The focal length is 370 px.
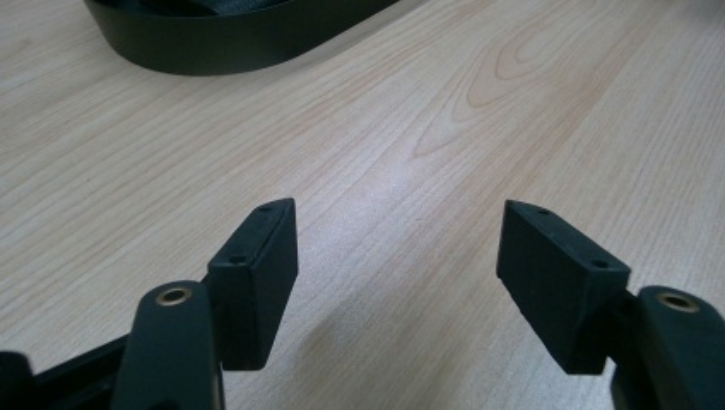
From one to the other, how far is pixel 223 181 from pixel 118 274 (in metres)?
0.050

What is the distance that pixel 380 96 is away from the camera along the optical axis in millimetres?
187

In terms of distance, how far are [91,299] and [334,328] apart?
81 mm

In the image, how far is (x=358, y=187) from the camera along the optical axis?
0.500 ft

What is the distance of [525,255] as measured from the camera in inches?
3.35

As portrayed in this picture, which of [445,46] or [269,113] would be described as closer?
[269,113]

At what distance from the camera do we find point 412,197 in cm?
15.0

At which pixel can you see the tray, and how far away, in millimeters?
(223, 46), 182 millimeters

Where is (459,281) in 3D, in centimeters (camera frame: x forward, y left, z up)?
(12.9, -3.3, -2.6)

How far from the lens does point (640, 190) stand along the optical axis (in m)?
0.153

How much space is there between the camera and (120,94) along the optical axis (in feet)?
0.603

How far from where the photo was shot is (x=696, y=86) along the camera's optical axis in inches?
7.67

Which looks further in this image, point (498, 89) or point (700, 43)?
point (700, 43)

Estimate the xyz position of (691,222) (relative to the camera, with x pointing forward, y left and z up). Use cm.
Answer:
(14.4, -12.8, -0.7)

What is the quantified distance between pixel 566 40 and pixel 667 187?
0.370 feet

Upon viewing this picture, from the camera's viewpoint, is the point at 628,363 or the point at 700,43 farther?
the point at 700,43

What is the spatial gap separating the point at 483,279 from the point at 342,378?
0.189 ft

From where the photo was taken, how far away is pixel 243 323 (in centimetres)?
6.9
